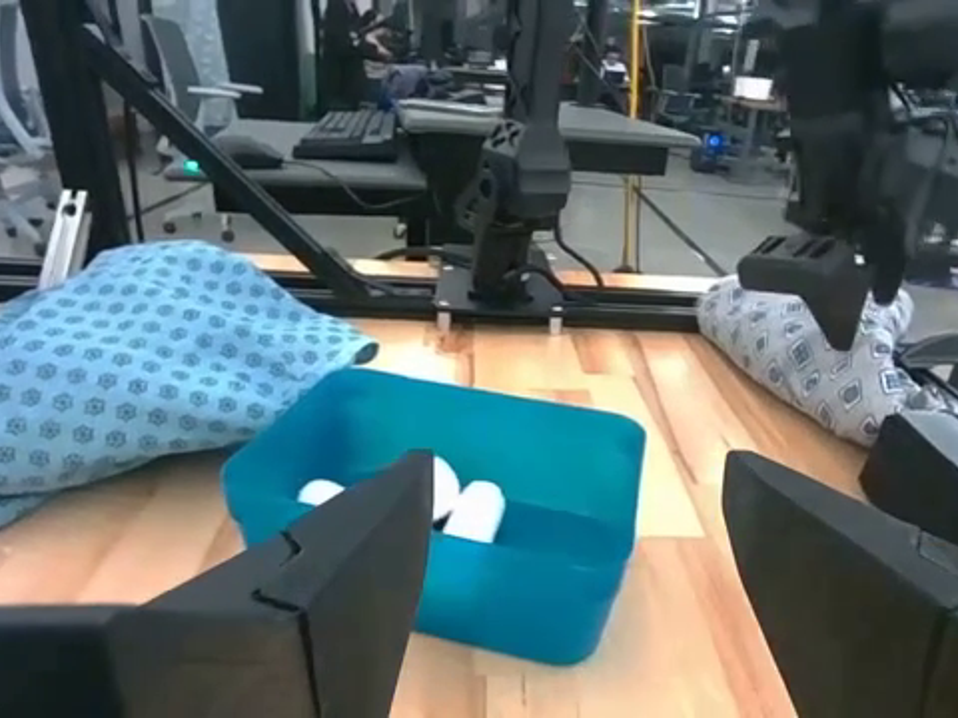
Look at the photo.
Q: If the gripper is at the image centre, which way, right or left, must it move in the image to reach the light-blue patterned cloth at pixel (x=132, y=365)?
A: left
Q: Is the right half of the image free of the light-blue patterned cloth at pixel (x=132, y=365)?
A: yes
